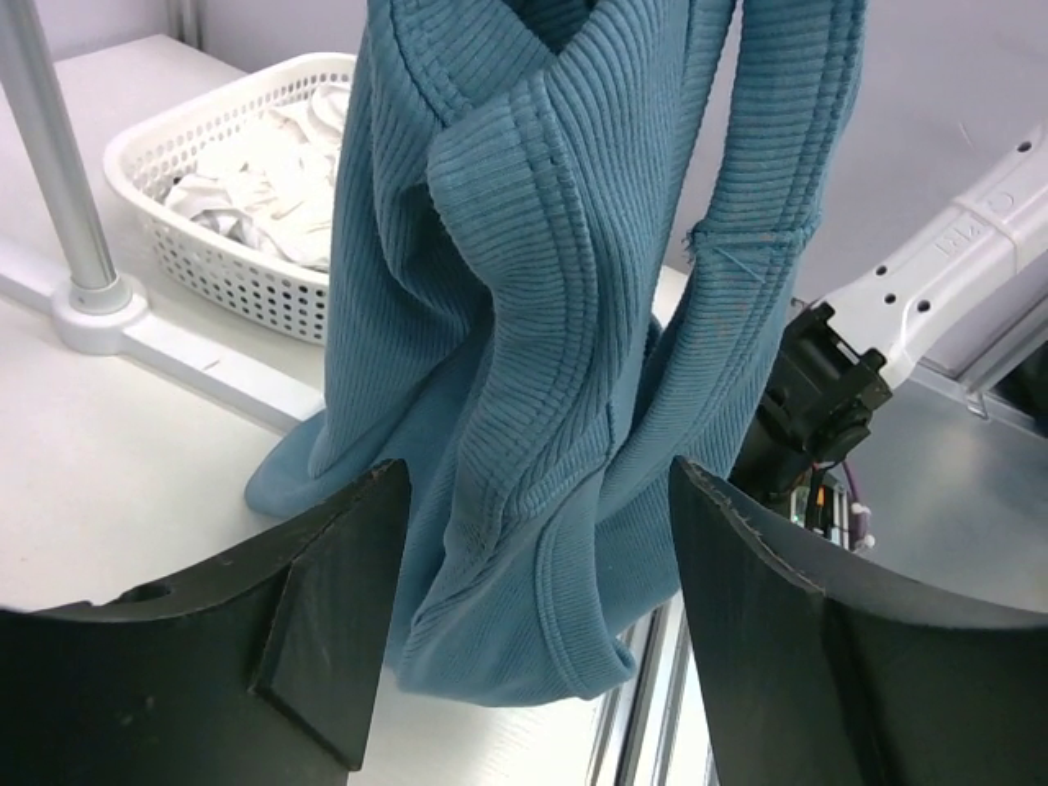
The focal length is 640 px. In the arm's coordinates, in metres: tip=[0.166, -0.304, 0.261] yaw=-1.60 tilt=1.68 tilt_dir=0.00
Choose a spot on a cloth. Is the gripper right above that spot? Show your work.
Cloth: at (521, 131)
Spot straight below the gripper: (536, 476)
Offset right in the picture ~ -0.022 m
Offset up in the picture ~ 0.006 m
Picture right, in the arm's axes = (cos(yaw), sin(yaw)) = (cos(-1.60), sin(-1.60)) = (-0.029, -1.000)
Picture up, in the arm's axes = (-sin(yaw), cos(yaw)) = (1.000, -0.029)
Move = offset right * picture right + offset up * picture up = -0.022 * (-0.029, -1.000) + 0.006 * (1.000, -0.029) = (0.007, 0.022) m
Target = tip + move = (0.166, -0.304) + (0.007, 0.022) = (0.173, -0.282) m
Length of the move = sqrt(0.007**2 + 0.022**2) = 0.023 m
Lined up (within 0.02 m)? 0.023 >= 0.02, so no
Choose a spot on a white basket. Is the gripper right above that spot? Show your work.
White basket: at (274, 293)
Spot straight below the gripper: (536, 476)
Offset right in the picture ~ -0.139 m
Offset up in the picture ~ 0.267 m
Picture right, in the arm's axes = (cos(yaw), sin(yaw)) = (cos(-1.60), sin(-1.60)) = (-0.029, -1.000)
Picture up, in the arm's axes = (-sin(yaw), cos(yaw)) = (1.000, -0.029)
Move = offset right * picture right + offset up * picture up = -0.139 * (-0.029, -1.000) + 0.267 * (1.000, -0.029) = (0.271, 0.131) m
Target = tip + move = (0.166, -0.304) + (0.271, 0.131) = (0.437, -0.173) m
Length of the move = sqrt(0.271**2 + 0.131**2) = 0.301 m
Lined up (within 0.02 m)? 0.301 >= 0.02, so no
